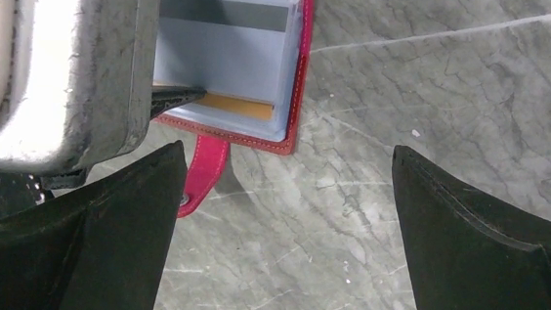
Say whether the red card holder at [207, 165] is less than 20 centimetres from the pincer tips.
yes
